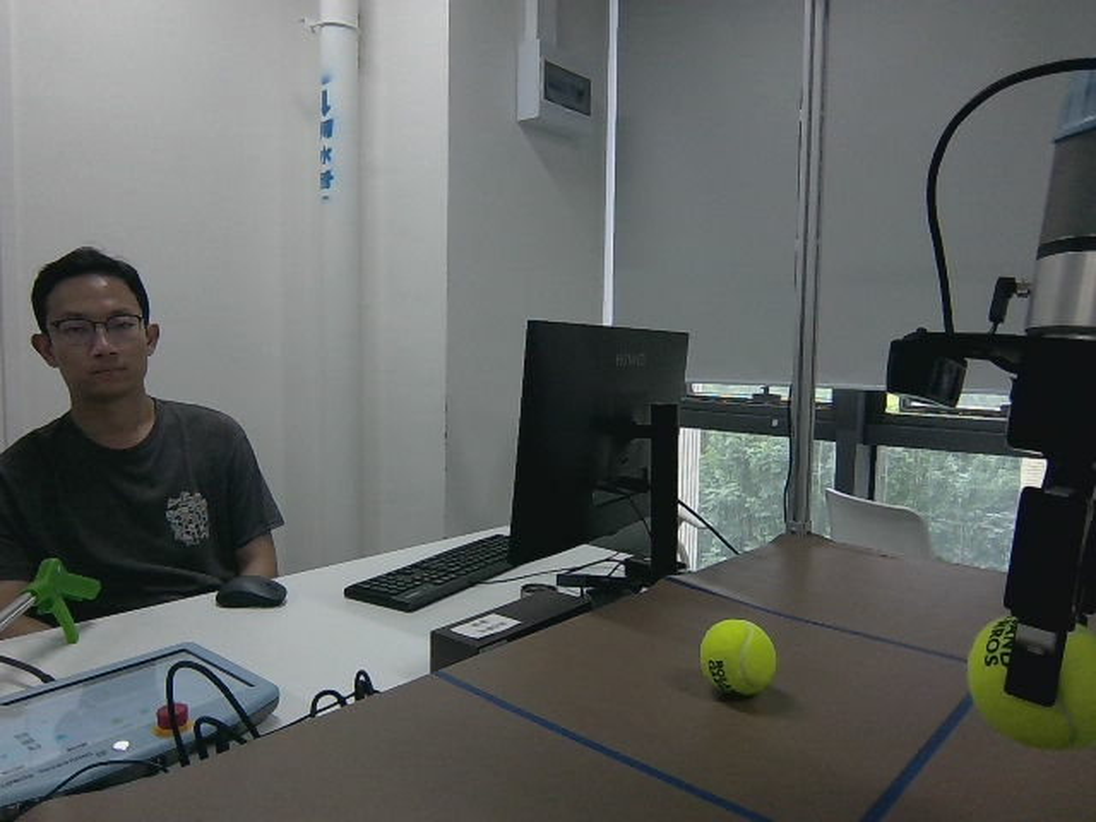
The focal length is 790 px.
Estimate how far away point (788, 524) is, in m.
1.353
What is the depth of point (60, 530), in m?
1.360
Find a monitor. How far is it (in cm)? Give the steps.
Position in the image: (603, 386)
Edge pixels: (593, 542), (610, 325)
Span in pixels = √((610 − 593)² + (542 − 325)²) = 218 px
Physical span ≈ 32.0 cm
Depth = focal length × physical span / span in pixels = 790 × 32.0 / 218 = 116.0 cm
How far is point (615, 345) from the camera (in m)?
1.170
